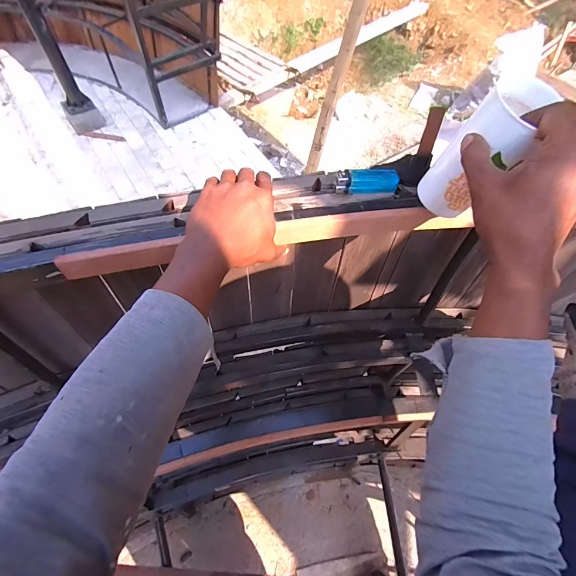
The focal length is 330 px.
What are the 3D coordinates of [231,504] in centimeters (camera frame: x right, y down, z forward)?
(-20.0, 76.0, 116.3)

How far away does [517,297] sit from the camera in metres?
0.267

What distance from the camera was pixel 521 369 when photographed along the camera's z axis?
260 millimetres

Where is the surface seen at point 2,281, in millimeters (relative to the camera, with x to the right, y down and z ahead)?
(-317, -7, 360)

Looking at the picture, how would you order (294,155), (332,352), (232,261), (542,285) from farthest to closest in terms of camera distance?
(294,155)
(332,352)
(232,261)
(542,285)

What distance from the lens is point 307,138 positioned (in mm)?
2487

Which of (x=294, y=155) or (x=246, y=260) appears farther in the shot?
(x=294, y=155)

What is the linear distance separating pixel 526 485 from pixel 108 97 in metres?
2.896

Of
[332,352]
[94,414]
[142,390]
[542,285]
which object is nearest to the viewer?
[94,414]

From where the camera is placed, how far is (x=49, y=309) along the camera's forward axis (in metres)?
0.462

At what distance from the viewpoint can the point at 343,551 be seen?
1.128 metres

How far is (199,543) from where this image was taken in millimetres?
1111

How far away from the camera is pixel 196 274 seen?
1.022 feet

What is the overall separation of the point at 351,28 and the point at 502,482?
5.643 ft

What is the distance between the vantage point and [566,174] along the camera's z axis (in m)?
0.252

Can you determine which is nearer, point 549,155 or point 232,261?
point 549,155

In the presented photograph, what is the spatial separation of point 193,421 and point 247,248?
608mm

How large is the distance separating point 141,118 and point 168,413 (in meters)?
2.459

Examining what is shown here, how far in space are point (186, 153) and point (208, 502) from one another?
6.170 feet

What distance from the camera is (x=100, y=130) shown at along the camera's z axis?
2057 mm

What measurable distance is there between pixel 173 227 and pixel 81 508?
0.282 m

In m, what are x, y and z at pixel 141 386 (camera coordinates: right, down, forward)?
(-0.108, 0.072, 0.241)
